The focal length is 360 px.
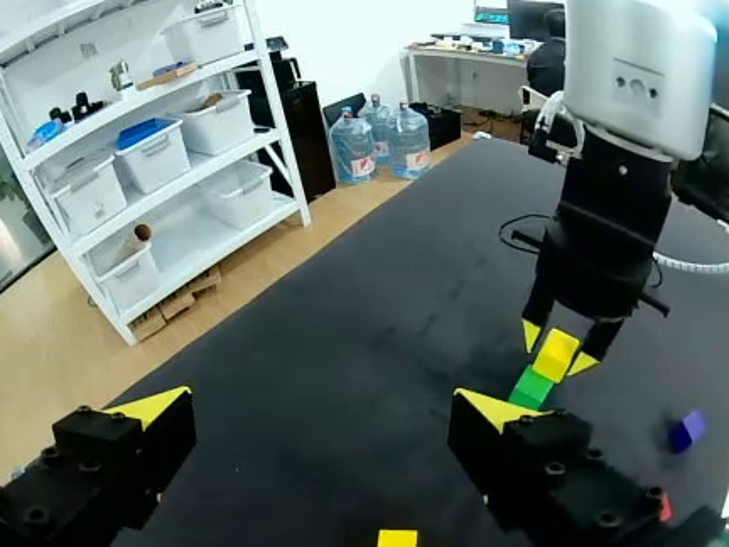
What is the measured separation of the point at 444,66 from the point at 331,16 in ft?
4.375

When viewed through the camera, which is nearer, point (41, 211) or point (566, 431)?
point (566, 431)

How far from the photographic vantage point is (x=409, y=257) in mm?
514

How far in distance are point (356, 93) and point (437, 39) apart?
937 millimetres

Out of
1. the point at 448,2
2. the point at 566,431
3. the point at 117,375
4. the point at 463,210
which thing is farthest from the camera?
the point at 448,2

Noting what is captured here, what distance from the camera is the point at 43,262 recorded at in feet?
6.589

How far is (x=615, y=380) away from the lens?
12.51 inches

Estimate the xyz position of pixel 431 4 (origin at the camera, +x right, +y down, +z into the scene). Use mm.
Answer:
(666, -2325, 2417)

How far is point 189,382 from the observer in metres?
0.379

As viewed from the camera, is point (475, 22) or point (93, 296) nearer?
point (93, 296)

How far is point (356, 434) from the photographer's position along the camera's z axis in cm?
32.3

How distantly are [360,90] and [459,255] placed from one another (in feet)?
7.537

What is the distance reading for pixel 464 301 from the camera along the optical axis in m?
0.439

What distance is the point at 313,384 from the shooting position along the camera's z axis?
372 mm

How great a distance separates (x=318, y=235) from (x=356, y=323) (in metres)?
1.415

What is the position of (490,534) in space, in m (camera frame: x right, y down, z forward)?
(0.117, 0.223, 0.233)

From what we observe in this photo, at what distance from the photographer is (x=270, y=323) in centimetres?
44.4

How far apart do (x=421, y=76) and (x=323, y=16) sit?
110.0 centimetres

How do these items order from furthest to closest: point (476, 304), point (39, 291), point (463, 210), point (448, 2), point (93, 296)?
point (448, 2)
point (39, 291)
point (93, 296)
point (463, 210)
point (476, 304)

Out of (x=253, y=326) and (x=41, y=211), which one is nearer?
(x=253, y=326)

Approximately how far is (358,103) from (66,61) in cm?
191.4

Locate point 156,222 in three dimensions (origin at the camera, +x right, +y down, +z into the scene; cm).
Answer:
(-109.3, -27.1, 163.1)

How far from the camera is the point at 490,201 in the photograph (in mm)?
603
